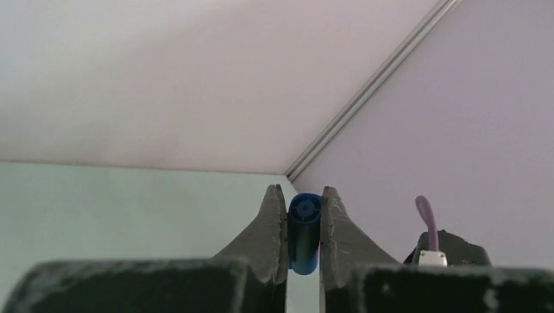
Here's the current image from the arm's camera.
Say whether the surface at (550, 246) is located less than 0.3 m from the camera that shot this. (Y/N)
N
From this vantage point, how far off is the surface at (110, 147)?
0.629 m
Distance from camera to the surface at (258, 12) minus distance to the surface at (316, 284): what is it?
0.530 m
the depth at the surface at (8, 266)?
0.451 m
Please verify whether the lens is less than 0.36 m from the surface at (135, 180). (Y/N)
N
